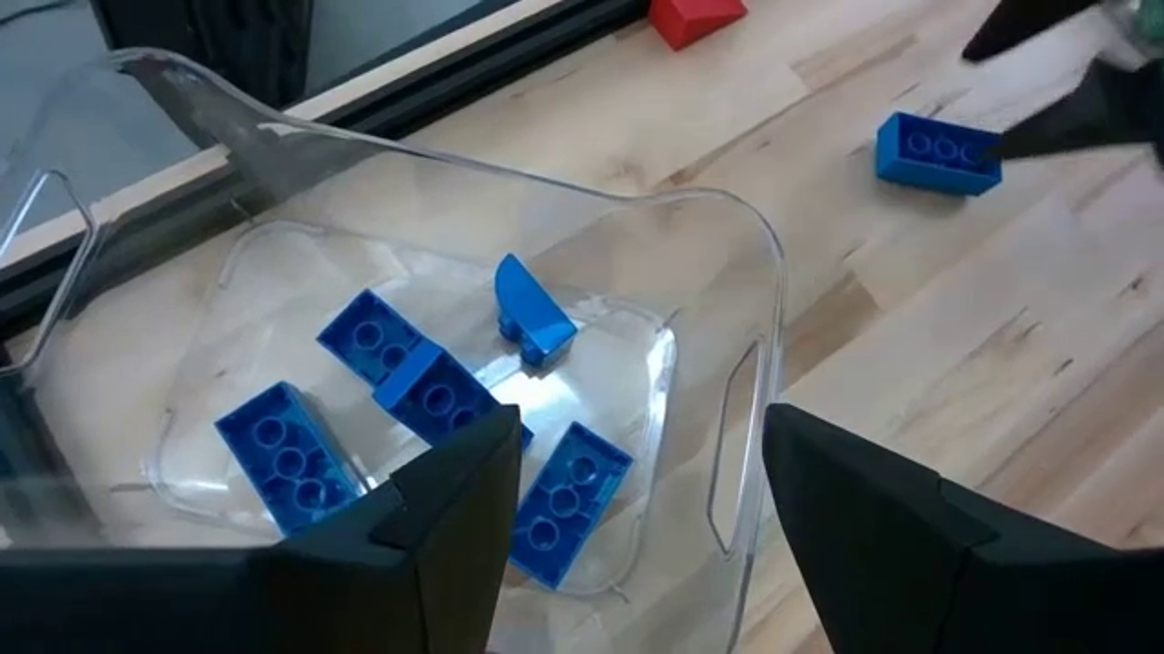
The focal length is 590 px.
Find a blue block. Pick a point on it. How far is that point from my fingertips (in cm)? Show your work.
Where the fingertips would meet: pixel (642, 435), depth ~ 11.0 cm
Blue block: pixel (932, 151), depth ~ 33.1 cm
Ahead = object depth - fingertip depth = 33.1 - 11.0 = 22.1 cm
Right of the fingertips ~ 18.5 cm
Down from the fingertips ~ -12.2 cm
Total distance = sqrt(ahead**2 + right**2 + down**2) = sqrt(22.1**2 + 18.5**2 + (-12.2)**2) = 31.3 cm
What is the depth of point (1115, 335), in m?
0.335
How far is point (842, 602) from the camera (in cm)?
7.9
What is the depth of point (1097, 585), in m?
0.044
